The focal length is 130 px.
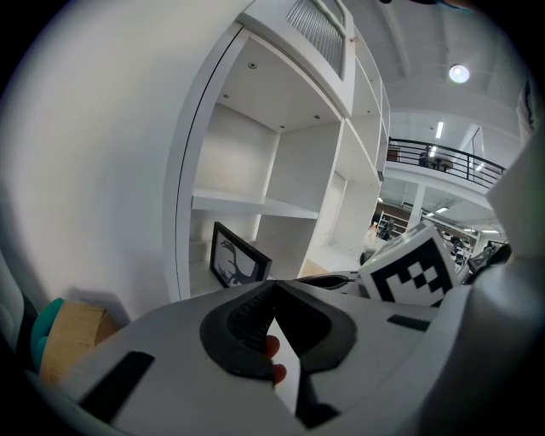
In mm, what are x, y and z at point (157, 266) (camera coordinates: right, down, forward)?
(-139, 58, 117)

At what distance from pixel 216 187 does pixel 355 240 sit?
0.910 meters

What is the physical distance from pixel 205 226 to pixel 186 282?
251 mm

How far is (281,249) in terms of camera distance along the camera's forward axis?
37.6 cm

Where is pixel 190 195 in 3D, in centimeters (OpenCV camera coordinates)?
(-8.9, -2.3, 12.2)

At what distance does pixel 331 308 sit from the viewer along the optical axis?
6.1 cm

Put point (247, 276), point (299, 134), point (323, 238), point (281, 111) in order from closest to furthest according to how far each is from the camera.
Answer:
point (247, 276), point (281, 111), point (299, 134), point (323, 238)

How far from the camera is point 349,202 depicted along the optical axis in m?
0.864

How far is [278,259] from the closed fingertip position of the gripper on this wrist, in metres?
0.284

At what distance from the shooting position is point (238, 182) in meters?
0.393

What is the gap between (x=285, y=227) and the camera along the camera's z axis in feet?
1.205

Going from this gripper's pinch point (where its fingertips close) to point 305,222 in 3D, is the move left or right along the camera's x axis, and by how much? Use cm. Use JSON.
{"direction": "right", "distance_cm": 7.0}

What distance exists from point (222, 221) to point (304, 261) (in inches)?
10.97

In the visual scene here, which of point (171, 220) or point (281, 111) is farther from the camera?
point (281, 111)

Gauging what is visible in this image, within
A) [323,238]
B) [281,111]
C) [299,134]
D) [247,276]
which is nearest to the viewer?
[247,276]

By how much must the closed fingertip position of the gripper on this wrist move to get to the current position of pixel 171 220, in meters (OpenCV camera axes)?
(-0.118, -0.050, 0.006)

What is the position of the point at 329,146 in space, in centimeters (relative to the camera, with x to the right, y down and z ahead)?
(13.3, -16.9, 27.1)

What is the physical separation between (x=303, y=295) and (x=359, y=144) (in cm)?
46.3

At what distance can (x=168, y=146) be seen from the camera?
9.3cm

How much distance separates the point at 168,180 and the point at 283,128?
1.253 ft

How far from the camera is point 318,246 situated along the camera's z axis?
2.767 feet

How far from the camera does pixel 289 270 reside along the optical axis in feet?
1.128

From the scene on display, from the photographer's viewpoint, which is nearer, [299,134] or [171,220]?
[171,220]

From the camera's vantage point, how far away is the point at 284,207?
23.5cm

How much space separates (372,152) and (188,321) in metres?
0.788

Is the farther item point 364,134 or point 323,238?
point 323,238

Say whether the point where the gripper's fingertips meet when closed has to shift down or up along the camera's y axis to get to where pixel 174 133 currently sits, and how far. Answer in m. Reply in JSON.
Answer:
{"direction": "up", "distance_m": 0.135}
